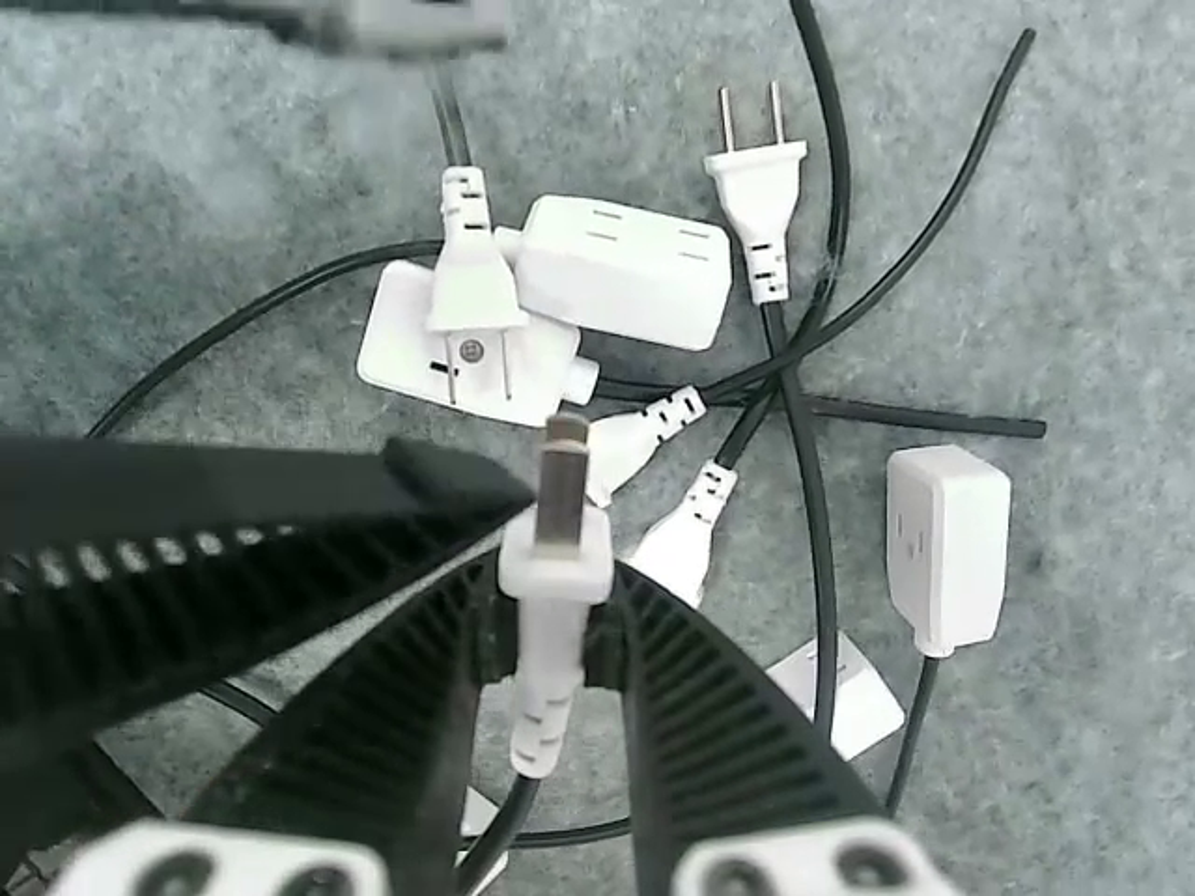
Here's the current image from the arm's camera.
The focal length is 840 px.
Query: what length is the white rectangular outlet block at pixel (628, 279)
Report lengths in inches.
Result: 2.1 inches.
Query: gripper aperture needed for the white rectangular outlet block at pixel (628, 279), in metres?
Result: 0.032 metres.
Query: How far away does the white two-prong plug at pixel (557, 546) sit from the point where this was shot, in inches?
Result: 4.9 inches.
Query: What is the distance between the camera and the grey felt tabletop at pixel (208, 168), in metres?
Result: 0.207 metres.
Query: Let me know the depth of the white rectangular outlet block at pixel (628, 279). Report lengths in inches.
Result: 7.5 inches.
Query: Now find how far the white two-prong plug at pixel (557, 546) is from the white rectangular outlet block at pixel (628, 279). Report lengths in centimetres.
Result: 8.6 centimetres.
